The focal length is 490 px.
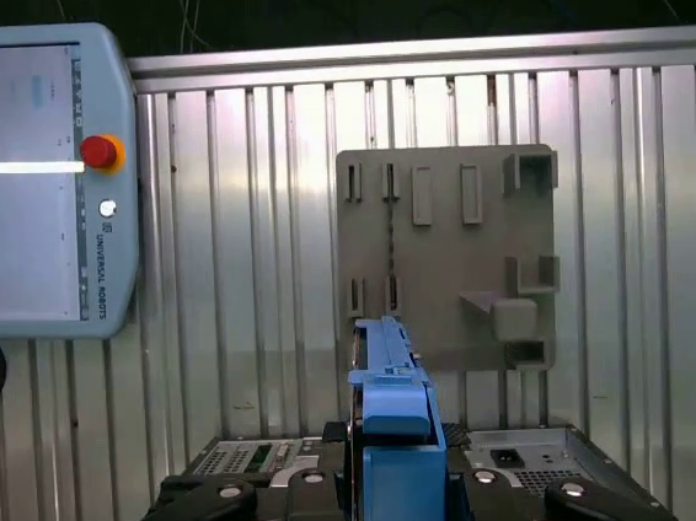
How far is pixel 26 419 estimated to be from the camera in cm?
51.0

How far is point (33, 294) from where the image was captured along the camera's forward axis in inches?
18.59

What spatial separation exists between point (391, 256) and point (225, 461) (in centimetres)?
24.1

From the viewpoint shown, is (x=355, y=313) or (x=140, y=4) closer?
(x=355, y=313)

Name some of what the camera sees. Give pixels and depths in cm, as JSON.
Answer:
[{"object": "teach pendant", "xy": [36, 178], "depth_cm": 46.4}]

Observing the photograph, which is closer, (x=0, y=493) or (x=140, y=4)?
(x=0, y=493)

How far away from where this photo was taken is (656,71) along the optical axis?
1.524ft

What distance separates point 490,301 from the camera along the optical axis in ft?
1.464

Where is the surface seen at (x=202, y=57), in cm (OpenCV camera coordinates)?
(-14.6, -20.4, 48.8)

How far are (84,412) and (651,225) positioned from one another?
23.63 inches

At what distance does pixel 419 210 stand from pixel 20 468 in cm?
49.2

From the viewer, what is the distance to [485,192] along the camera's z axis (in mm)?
464

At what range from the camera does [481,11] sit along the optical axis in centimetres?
128.3

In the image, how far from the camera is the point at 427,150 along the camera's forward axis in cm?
46.9

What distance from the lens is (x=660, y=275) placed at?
1.523 ft

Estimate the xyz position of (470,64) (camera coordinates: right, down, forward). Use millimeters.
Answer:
(120, -192, 472)

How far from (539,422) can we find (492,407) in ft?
0.158

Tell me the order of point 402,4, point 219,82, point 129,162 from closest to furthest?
point 129,162, point 219,82, point 402,4
